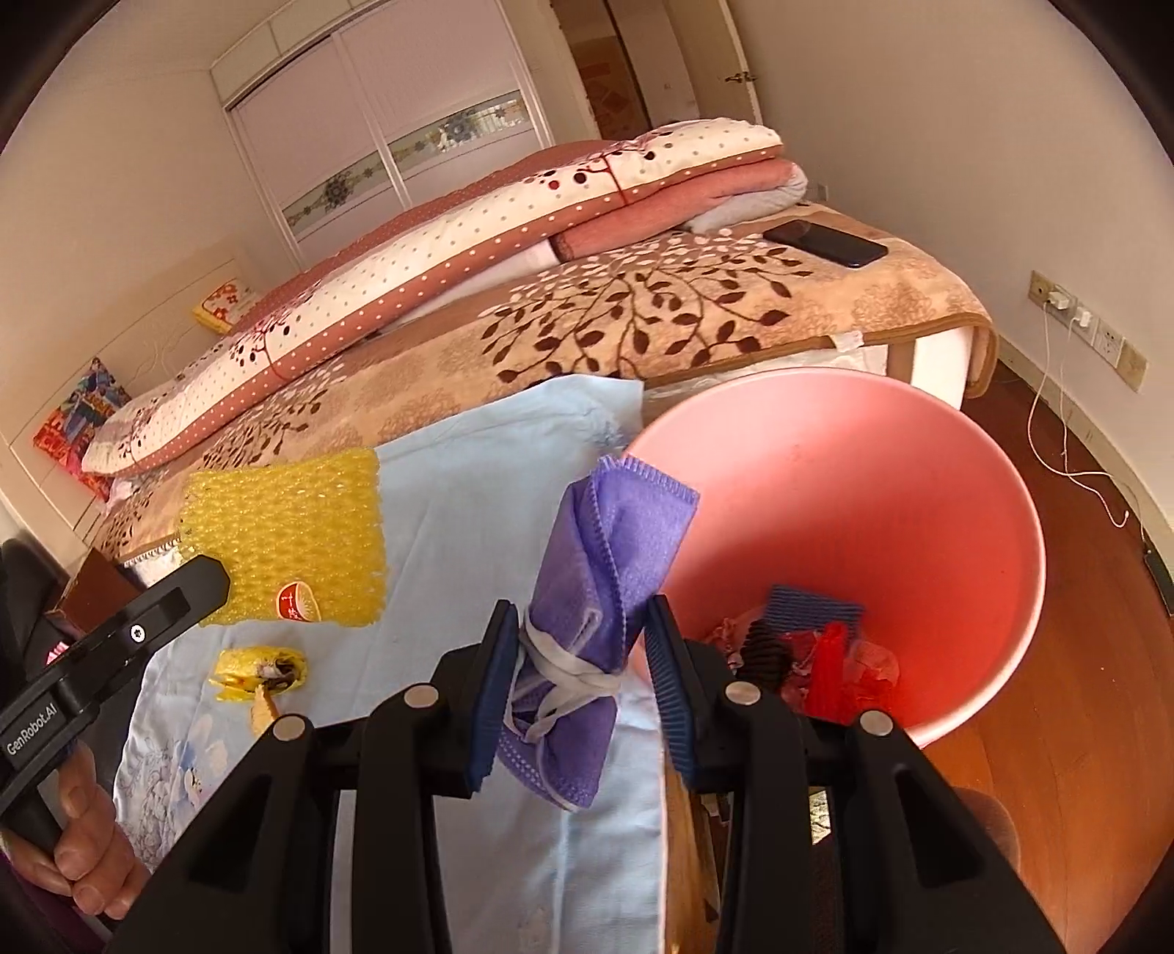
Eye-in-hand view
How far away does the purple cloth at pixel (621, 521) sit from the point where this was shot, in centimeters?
12.2 cm

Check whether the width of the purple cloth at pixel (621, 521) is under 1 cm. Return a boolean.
false

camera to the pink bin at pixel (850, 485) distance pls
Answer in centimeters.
27.6 cm

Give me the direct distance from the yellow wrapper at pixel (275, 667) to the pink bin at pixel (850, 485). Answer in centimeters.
40.5 cm

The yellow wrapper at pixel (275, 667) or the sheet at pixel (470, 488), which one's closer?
the yellow wrapper

